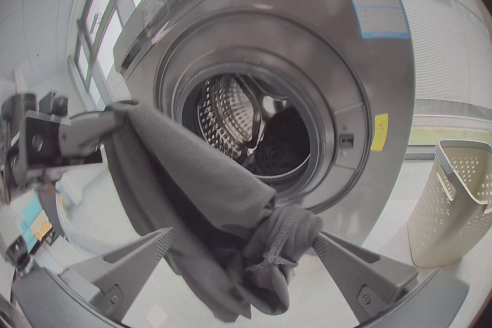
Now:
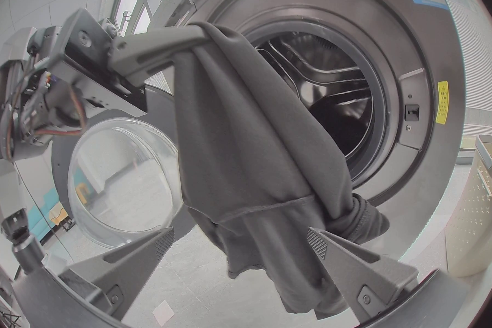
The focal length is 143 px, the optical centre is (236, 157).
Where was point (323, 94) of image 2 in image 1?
[284, 105]
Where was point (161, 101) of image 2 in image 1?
hidden
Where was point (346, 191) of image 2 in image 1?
[261, 217]
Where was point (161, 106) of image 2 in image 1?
hidden
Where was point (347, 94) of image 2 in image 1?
hidden
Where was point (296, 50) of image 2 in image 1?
hidden
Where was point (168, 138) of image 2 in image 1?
hidden
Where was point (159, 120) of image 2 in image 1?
hidden
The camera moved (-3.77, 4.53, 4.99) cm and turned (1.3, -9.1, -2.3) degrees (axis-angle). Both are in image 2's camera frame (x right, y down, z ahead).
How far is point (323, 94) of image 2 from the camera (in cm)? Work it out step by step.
Match in image 1: (284, 105)
Lens distortion: too large to triangulate
Estimated depth ≈ 39.3 cm
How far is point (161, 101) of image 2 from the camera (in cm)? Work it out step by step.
Match in image 1: hidden, so can't triangulate
Estimated depth ≈ 27.6 cm
